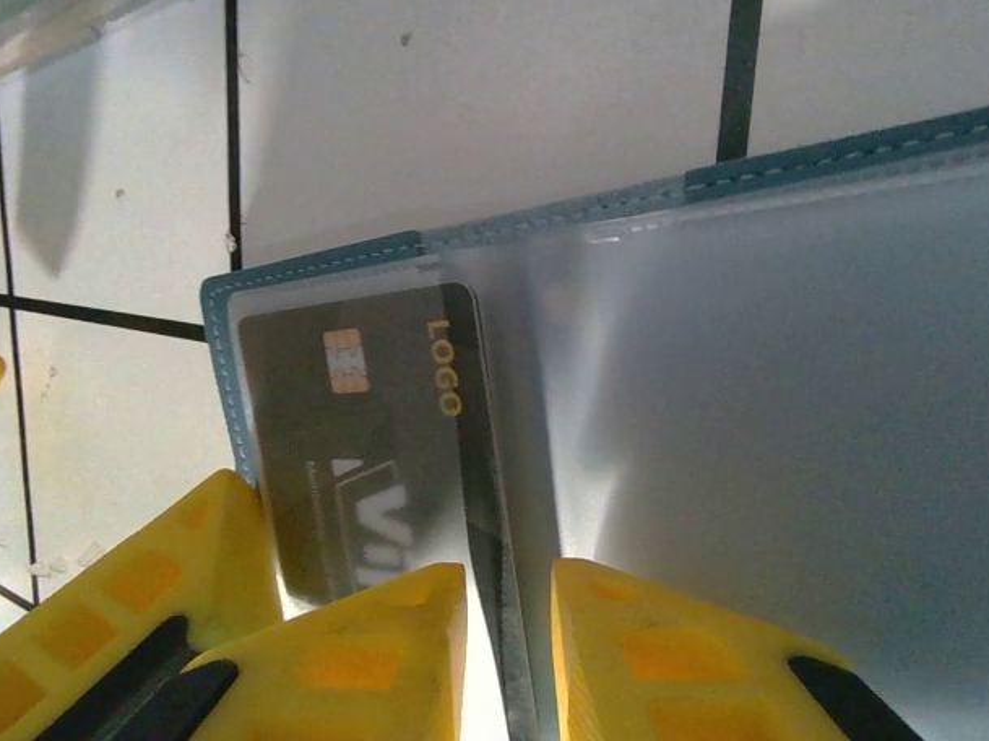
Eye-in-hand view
Question: How far left or right should I steer the arm to line up with the card holder @ 786,449?
(A) 36 millimetres left
(B) 36 millimetres right
Answer: B

Question: My hand camera: how far up or down to the card holder @ 786,449 from my aim?
(A) 25 millimetres up
(B) 25 millimetres down
Answer: A

